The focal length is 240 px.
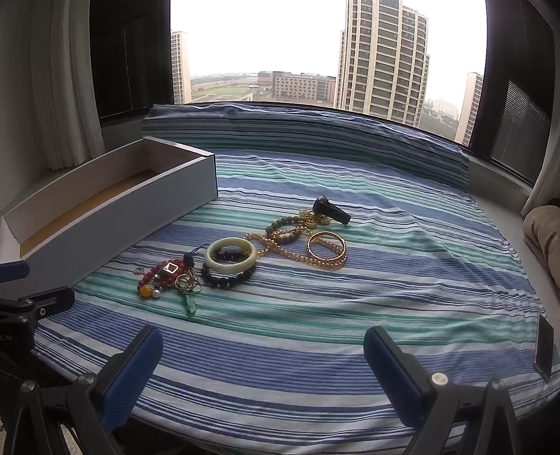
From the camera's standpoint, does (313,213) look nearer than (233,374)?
No

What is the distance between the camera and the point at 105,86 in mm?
774

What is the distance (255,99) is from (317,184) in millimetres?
518

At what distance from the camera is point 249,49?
752 mm

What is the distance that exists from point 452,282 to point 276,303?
1.065 ft

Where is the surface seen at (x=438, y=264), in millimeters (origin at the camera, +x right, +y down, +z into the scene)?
(305, 61, 391)

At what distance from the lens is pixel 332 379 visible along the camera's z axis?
23.0cm

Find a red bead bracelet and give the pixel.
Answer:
(161,276)

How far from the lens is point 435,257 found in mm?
405

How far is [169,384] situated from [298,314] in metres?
0.182

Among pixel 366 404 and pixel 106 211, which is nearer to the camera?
pixel 366 404

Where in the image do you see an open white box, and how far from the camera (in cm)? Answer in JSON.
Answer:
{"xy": [127, 218], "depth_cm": 35.0}

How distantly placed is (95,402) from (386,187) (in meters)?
0.691

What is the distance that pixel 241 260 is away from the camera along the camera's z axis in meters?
0.370

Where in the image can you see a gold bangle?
(325, 246)

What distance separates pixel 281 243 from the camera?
0.408 meters

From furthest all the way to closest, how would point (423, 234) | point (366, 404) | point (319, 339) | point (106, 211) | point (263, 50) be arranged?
point (263, 50) > point (423, 234) > point (106, 211) > point (319, 339) > point (366, 404)

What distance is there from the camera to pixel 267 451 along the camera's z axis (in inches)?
6.38

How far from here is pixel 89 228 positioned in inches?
11.57

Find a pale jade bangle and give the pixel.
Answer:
[230, 255]

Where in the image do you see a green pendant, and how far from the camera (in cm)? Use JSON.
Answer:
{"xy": [189, 304], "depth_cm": 29.6}

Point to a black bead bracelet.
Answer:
(228, 278)

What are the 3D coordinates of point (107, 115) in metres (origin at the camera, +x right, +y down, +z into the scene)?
(-0.803, -0.571, 0.867)
